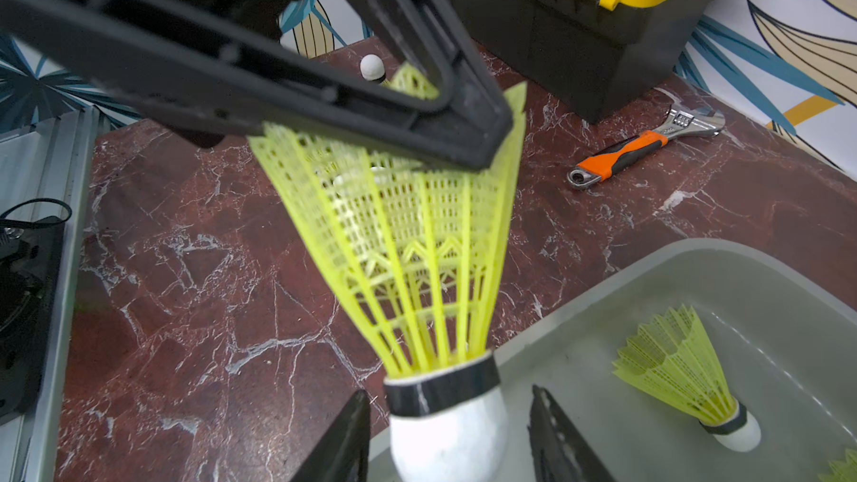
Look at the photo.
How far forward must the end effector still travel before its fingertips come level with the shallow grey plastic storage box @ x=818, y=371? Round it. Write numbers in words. Nine centimetres
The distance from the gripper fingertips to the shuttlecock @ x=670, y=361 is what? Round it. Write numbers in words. Seventeen centimetres
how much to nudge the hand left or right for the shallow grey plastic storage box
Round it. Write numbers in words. Right: twenty-four centimetres
